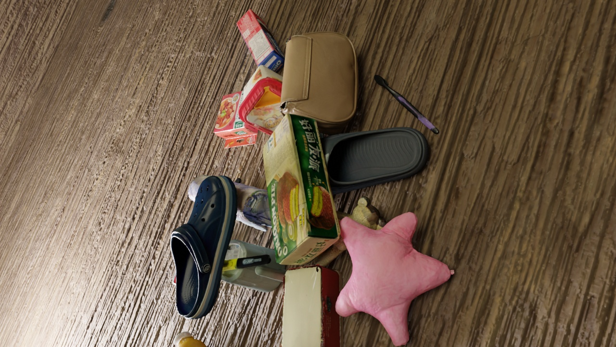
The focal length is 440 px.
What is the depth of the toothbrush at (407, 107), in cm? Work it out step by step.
Edges: (374, 75), (439, 133)
True size across the line of sight ≈ 15.6 cm
Size in pixels = √((439 − 374)² + (133 − 75)²) = 87 px
Depth = focal length × true size / size in pixels = 440 × 15.6 / 87 = 78.9 cm
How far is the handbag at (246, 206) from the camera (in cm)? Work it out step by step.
Edges: (188, 188), (271, 221)
True size across the line of sight ≈ 17.9 cm
Size in pixels = √((271 − 188)² + (221 − 188)²) = 89 px
Depth = focal length × true size / size in pixels = 440 × 17.9 / 89 = 88.5 cm
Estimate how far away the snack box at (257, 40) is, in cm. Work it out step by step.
Edges: (244, 13), (276, 71)
True size across the line of sight ≈ 16.4 cm
Size in pixels = √((276 − 244)² + (71 − 13)²) = 66 px
Depth = focal length × true size / size in pixels = 440 × 16.4 / 66 = 109.3 cm
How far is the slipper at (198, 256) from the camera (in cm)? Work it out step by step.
Edges: (216, 176), (183, 317)
True size across the line of sight ≈ 25.2 cm
Size in pixels = √((216 − 183)² + (317 − 176)²) = 145 px
Depth = focal length × true size / size in pixels = 440 × 25.2 / 145 = 76.5 cm
